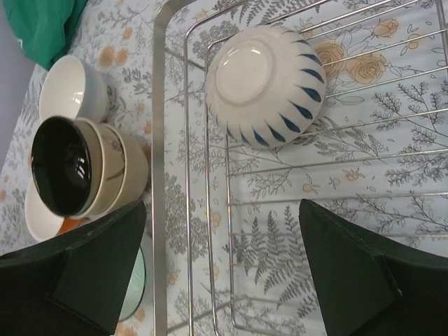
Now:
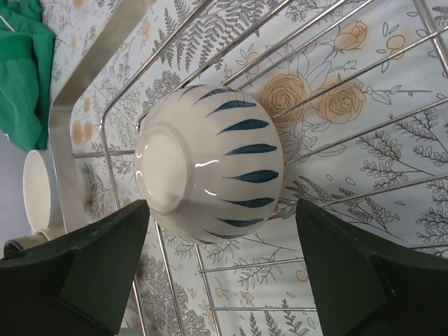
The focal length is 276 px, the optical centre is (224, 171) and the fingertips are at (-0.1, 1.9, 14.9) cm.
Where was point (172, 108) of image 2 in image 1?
[266, 32]
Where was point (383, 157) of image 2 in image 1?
[388, 109]
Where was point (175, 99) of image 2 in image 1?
[266, 28]
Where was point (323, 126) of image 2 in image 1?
[350, 84]
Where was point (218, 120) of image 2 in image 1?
[298, 48]
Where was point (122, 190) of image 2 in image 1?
[149, 113]
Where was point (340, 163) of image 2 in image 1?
[357, 110]
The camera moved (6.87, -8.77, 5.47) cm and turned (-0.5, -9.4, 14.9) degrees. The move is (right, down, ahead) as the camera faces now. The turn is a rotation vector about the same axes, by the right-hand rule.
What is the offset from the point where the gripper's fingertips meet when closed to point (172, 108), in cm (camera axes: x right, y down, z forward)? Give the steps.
Match in image 1: (266, 32)
Lens distortion: small
With the camera's turn undone = (266, 32) rotated by (0.5, 9.4, -14.9) degrees = (274, 13)
Shift in x = 274 − 172 = 102 px
Pixels from centre = 274 − 224 = 50 px
Depth = (focal length × move right − pixels from centre × move ahead) / shift = (276 × 6.87 − 50 × 5.47) / 102 = (1896.12 − 273.5) / 102 = 1622.62 / 102 = 15.9 cm
Right of the camera = (x − centre x) × depth / focal length = (172 − 224) × 15.9 / 276 = -3.0 cm
Down from the camera = (y − centre y) × depth / focal length = (108 − 171) × 15.9 / 276 = -3.6 cm
Offset = (right, down, depth) − fingertips = (-3.0, -3.6, 15.9) − (-0.1, 1.9, 14.9) = (-2.9, -5.5, 1.0) cm
Between the fingers? no
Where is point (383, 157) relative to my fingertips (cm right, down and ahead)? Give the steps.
Match in image 1: (388, 109)
Lens distortion: small
With the camera's turn undone = (388, 109) rotated by (0.5, 9.4, -14.9) degrees = (431, 48)
Shift in y = 48 − 157 = -109 px
Pixels from centre = 48 − 171 = -123 px
Depth = (focal length × move down − pixels from centre × move ahead) / shift = (276 × (-8.77) − (-123) × 5.47) / (-109) = (-2420.52 − (-672.81)) / (-109) = -1747.71 / (-109) = 16.0 cm
Right of the camera = (x − centre x) × depth / focal length = (383 − 224) × 16.0 / 276 = 9.2 cm
Down from the camera = (y − centre y) × depth / focal length = (157 − 171) × 16.0 / 276 = -0.8 cm
Offset = (right, down, depth) − fingertips = (9.2, -0.8, 16.0) − (-0.1, 1.9, 14.9) = (9.3, -2.7, 1.1) cm
Between the fingers? no
